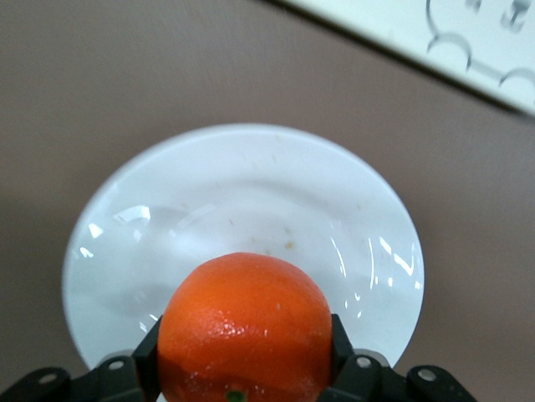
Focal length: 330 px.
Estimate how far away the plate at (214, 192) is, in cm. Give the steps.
True size ≈ 21.8 cm
Opposite edges: (68, 247), (419, 243)
Apparent size = sqrt((419 - 68)^2 + (247 - 243)^2) = 351 px
Distance = focal length * true size / apparent size = 330 * 21.8 / 351 = 20.5 cm
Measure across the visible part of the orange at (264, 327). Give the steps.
True size ≈ 6.7 cm
Opposite edges: (160, 327), (330, 327)
Apparent size = 330 - 160 = 170 px
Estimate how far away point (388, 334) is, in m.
0.236
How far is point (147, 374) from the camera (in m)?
0.120
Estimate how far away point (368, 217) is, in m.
0.210
